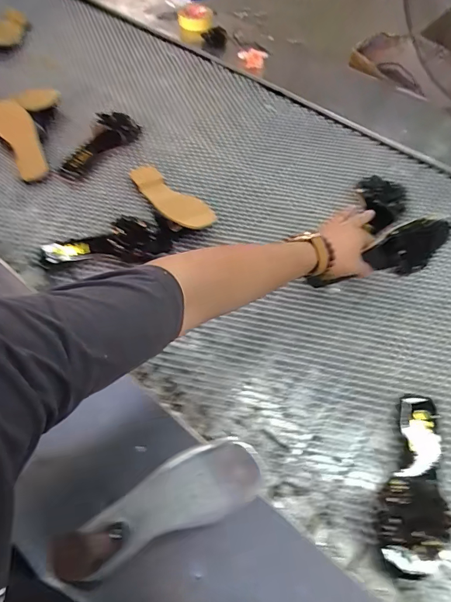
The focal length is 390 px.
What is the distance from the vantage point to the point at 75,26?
148.9cm

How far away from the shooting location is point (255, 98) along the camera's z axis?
1124mm

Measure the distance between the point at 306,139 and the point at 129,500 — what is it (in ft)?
2.89

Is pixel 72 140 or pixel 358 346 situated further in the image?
pixel 72 140

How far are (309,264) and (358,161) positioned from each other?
1.717ft

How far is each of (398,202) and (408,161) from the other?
187 mm

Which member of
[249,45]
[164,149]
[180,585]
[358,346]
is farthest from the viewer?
[249,45]

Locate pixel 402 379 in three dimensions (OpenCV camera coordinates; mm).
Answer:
(294, 131, 651)

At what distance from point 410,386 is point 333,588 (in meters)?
0.33

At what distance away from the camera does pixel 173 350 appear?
2.164 ft

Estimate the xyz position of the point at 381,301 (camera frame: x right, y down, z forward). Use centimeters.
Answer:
(29.3, 0.1, 73.5)

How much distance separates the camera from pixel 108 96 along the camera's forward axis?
1.13 meters

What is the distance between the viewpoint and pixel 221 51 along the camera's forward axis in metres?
1.18

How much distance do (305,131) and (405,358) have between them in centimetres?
62.6

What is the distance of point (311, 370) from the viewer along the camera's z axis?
0.65m

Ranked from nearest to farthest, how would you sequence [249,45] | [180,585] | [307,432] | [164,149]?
[180,585] < [307,432] < [164,149] < [249,45]

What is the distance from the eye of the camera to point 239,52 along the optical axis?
1142mm

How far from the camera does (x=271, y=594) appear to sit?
458 mm

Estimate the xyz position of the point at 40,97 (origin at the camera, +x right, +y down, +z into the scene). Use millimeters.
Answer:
(-446, -490, 940)

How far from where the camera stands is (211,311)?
0.47 meters

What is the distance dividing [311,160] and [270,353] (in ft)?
1.80

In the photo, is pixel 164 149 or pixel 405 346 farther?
pixel 164 149

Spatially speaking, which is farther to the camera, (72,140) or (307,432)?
(72,140)
